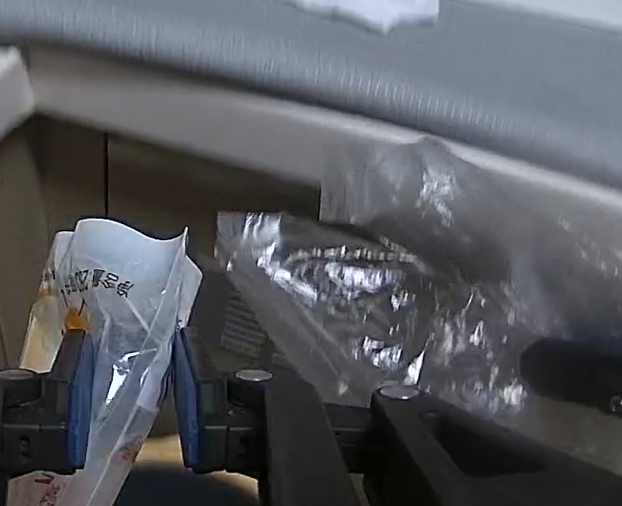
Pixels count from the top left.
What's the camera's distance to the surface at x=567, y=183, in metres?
Around 0.310 m.
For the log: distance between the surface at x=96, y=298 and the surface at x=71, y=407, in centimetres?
roughly 5.2 cm
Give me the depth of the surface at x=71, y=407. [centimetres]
Approximately 10.3 cm.
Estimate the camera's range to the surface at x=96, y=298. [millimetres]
Roughly 151 mm from the viewpoint.
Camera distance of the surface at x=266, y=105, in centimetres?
Looks like 31.1 cm.
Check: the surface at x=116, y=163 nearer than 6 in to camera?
no
